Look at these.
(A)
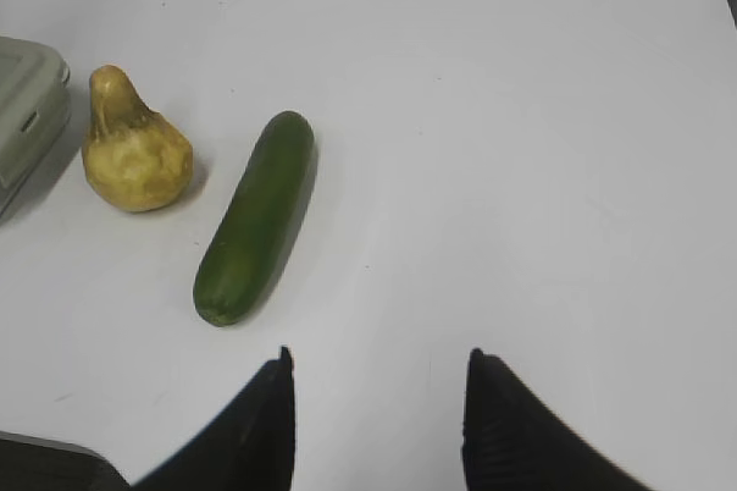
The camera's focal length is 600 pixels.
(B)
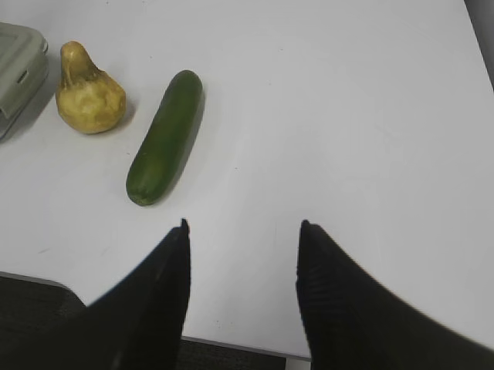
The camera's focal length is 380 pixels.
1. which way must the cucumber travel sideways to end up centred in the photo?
right
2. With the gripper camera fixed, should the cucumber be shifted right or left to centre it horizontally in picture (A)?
right
